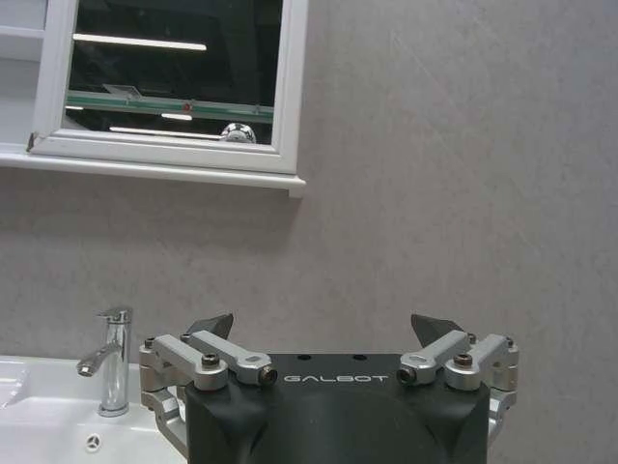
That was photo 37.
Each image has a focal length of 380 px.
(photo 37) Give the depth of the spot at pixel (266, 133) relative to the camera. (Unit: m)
About 0.703 metres
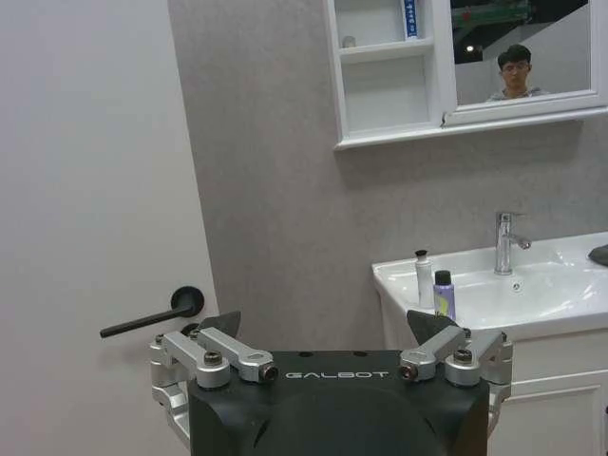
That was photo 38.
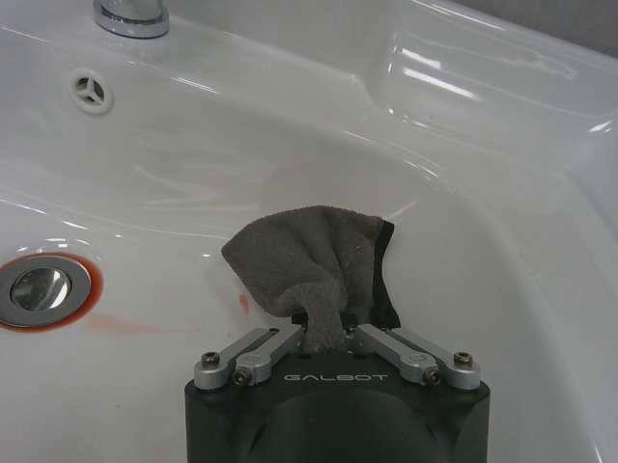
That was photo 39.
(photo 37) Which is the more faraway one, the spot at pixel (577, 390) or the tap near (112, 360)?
The spot at pixel (577, 390)
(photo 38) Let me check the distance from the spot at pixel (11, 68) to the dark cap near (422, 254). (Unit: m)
About 0.838 metres
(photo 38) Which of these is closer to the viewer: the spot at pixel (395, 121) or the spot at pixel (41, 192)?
The spot at pixel (41, 192)
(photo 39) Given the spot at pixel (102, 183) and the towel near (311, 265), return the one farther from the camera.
The spot at pixel (102, 183)
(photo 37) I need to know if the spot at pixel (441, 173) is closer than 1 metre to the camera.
Yes
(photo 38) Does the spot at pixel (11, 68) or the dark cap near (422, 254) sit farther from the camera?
The dark cap near (422, 254)
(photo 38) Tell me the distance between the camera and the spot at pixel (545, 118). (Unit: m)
About 1.004 metres
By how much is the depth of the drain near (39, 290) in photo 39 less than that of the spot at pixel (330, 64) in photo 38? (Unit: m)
0.764 metres
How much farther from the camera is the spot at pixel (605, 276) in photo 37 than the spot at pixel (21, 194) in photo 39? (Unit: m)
0.525 metres
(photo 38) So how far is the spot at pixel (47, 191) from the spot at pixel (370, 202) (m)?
About 0.838 metres
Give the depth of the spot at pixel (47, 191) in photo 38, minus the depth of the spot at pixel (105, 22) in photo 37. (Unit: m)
-0.157 metres
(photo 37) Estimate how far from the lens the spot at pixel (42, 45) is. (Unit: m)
About 0.710 metres
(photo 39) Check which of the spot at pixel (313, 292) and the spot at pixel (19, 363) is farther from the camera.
The spot at pixel (19, 363)
